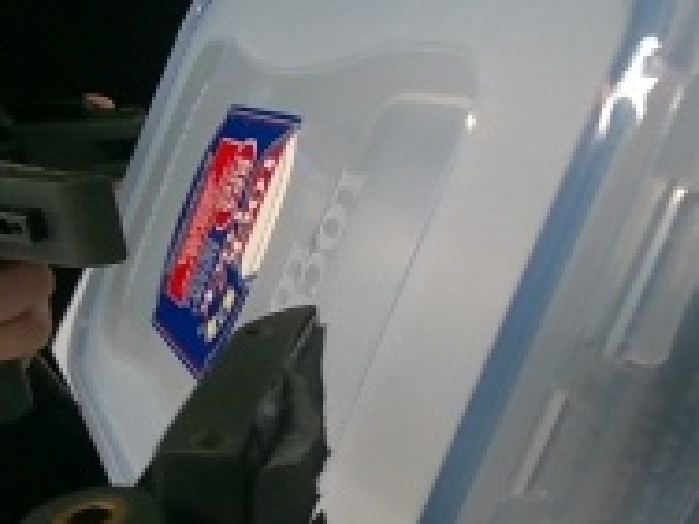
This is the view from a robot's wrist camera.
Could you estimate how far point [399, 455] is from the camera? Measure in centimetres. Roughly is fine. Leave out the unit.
9
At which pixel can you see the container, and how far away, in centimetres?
[481, 254], 10 cm
